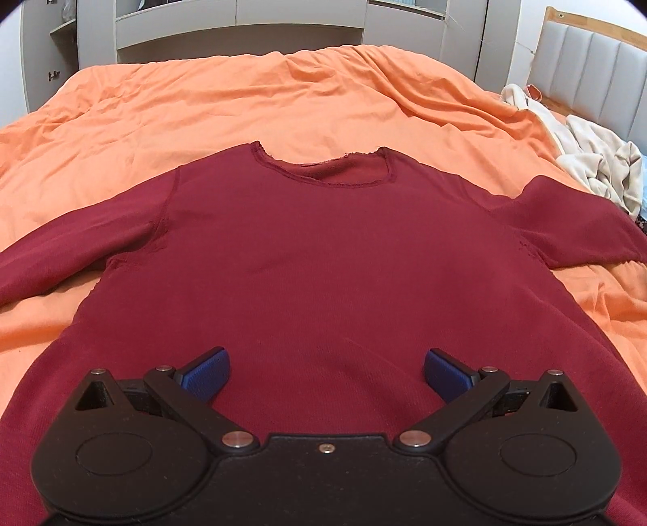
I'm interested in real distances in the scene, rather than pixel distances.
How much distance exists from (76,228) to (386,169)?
371 mm

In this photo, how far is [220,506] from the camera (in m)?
0.039

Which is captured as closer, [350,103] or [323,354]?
[323,354]

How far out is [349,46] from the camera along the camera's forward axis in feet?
2.196

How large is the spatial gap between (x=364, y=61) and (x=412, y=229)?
654 mm

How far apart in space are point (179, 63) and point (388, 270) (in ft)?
3.398

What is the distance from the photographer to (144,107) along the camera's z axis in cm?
60.1

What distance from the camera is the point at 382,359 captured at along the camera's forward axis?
0.153m

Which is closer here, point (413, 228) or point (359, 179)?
point (413, 228)

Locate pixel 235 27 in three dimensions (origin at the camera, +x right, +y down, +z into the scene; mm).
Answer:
(-507, -1367, 1160)

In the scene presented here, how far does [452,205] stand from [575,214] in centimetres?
21.7

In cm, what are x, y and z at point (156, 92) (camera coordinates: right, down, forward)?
(-49.6, -53.5, 64.4)

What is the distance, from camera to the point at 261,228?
0.240m

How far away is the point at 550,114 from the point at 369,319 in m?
1.011

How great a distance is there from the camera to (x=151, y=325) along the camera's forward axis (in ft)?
0.552

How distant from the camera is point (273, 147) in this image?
38.8cm

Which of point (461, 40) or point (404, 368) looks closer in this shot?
point (404, 368)

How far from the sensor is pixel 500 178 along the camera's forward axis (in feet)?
1.268

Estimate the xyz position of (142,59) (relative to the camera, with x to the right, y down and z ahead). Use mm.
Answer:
(-1076, -1271, 1145)

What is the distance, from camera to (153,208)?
260 mm

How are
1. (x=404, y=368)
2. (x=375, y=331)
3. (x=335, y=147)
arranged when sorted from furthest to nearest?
(x=335, y=147) > (x=375, y=331) > (x=404, y=368)

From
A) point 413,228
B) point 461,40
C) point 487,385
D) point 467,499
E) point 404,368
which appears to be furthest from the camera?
point 461,40

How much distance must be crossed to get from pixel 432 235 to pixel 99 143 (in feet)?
2.106
